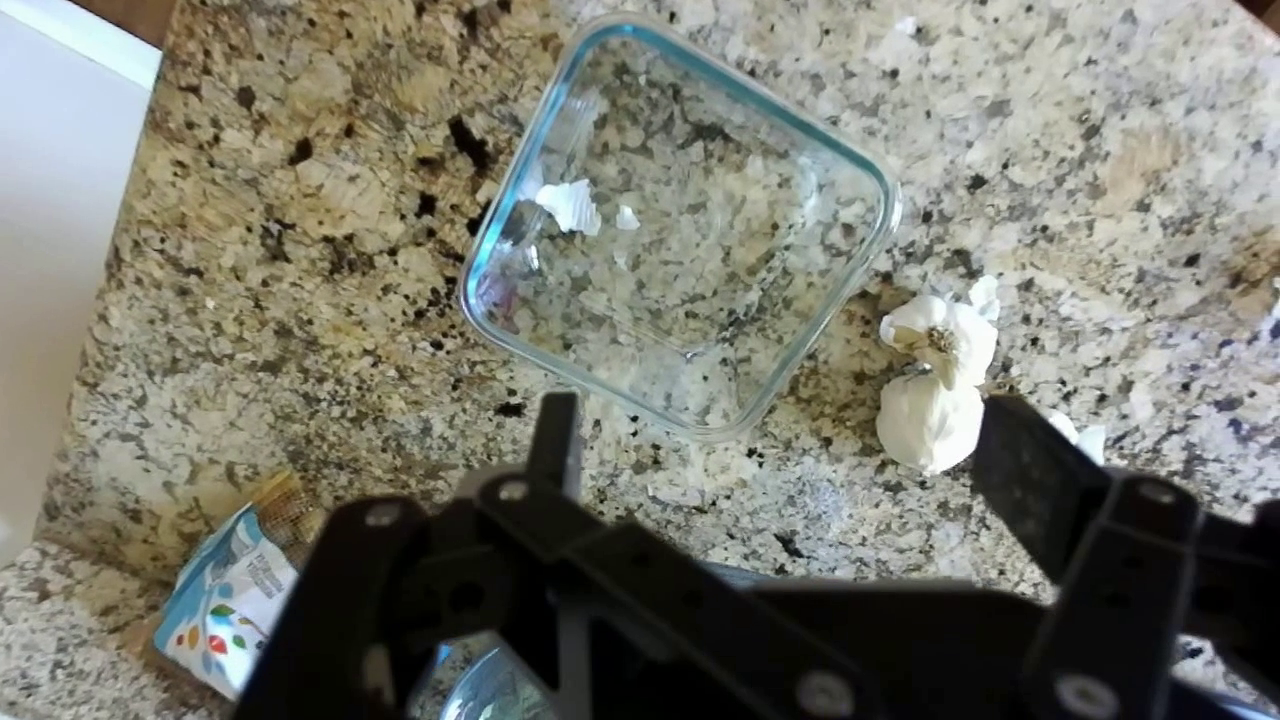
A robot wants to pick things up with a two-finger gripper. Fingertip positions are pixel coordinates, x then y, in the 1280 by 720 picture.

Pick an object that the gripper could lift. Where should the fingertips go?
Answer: [[867, 368], [1003, 365]]

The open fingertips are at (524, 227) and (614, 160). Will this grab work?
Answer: Yes

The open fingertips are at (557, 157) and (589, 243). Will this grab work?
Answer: No

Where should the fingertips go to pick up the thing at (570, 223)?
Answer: [[538, 244], [600, 150]]

